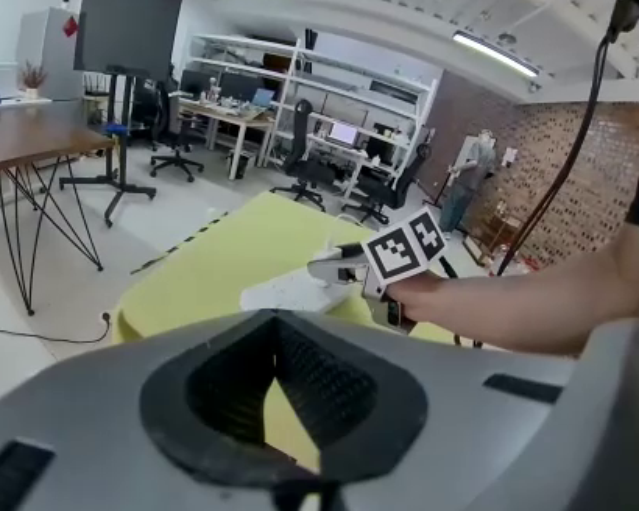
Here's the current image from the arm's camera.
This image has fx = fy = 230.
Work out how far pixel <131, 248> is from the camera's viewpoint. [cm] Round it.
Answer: 117
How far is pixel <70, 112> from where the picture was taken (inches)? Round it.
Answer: 45
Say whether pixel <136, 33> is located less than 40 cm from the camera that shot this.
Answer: No
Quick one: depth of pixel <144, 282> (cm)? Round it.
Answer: 30
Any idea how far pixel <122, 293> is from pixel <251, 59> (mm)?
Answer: 4558
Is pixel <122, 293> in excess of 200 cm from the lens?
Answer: No
